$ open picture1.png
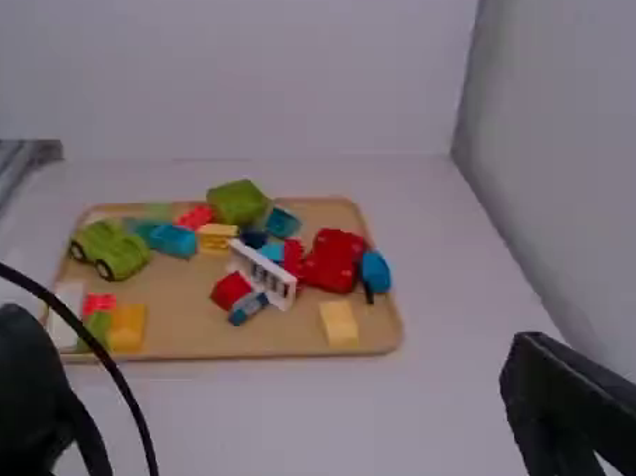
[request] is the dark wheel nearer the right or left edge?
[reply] left
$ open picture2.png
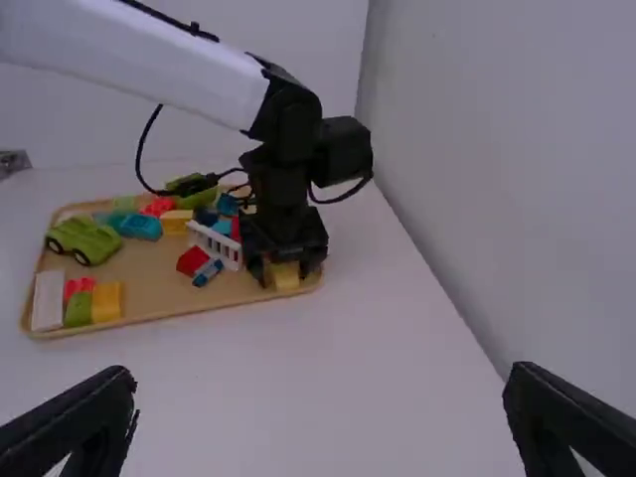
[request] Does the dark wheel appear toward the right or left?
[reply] left
